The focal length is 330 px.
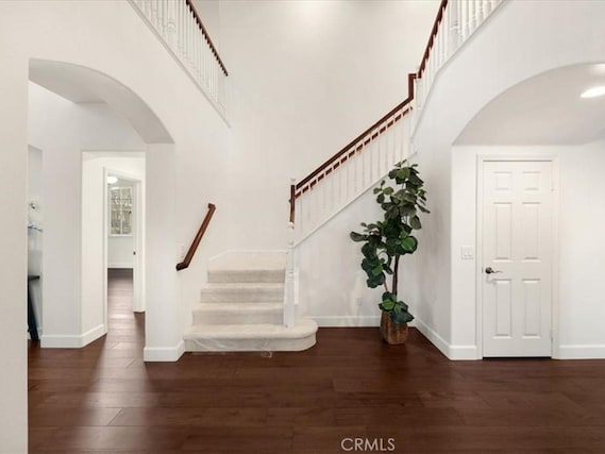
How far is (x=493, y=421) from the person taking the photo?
240cm

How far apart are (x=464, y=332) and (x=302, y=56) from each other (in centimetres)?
517

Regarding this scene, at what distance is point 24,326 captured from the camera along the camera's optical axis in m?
1.71

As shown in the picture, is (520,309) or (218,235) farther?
(218,235)

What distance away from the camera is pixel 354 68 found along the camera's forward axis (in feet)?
19.7

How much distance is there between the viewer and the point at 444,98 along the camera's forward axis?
366 centimetres

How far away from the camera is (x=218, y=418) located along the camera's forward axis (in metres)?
2.44

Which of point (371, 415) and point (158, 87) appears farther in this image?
point (158, 87)

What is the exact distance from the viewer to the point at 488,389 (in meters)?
2.87

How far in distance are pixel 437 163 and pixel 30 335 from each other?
5369 millimetres

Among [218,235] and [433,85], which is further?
[218,235]

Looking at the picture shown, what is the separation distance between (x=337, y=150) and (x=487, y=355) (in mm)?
3920

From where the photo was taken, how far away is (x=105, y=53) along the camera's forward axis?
7.75 feet

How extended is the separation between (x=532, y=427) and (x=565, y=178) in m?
2.58

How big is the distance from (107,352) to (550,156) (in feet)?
17.3

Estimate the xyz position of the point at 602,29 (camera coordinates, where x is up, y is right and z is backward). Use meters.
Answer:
(1.10, 1.67, -1.84)

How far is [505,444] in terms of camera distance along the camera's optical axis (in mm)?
2145

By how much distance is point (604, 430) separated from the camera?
2309 mm

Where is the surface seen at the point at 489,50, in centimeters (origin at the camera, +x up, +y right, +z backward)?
(149, 158, -281)

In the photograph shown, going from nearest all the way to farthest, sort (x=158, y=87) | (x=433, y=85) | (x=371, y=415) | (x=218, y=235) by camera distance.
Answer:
(x=371, y=415) < (x=158, y=87) < (x=433, y=85) < (x=218, y=235)

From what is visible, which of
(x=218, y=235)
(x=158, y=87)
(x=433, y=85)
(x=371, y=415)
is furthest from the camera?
(x=218, y=235)

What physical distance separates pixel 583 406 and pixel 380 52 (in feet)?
18.8

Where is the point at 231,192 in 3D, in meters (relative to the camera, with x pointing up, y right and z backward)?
(0.61, -1.28, -5.99)
